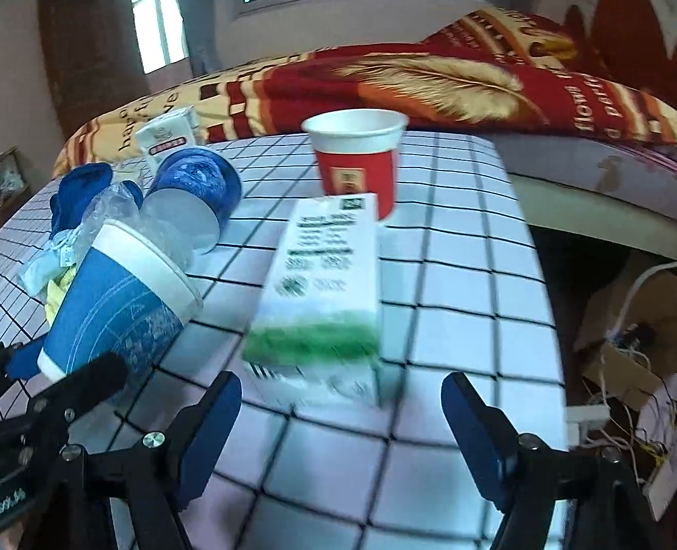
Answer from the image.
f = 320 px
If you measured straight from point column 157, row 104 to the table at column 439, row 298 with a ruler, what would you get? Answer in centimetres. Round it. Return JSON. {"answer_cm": 69}
